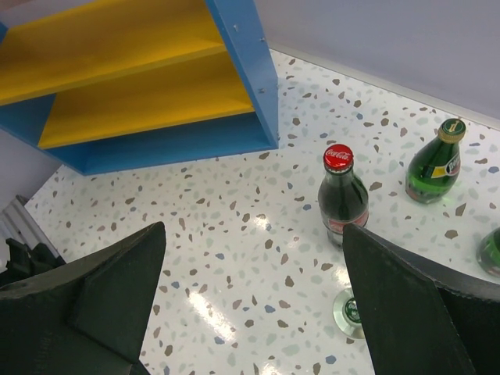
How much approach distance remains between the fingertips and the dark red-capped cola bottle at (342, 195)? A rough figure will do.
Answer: Approx. 13 centimeters
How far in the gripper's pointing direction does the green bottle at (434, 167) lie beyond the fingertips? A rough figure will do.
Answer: Approx. 21 centimeters
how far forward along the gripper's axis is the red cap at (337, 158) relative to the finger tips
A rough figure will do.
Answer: Approx. 12 centimeters
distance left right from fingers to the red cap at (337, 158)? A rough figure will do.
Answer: Right by 8 centimeters
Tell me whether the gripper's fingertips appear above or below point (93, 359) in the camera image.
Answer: Above
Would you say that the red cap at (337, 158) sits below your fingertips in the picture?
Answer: No
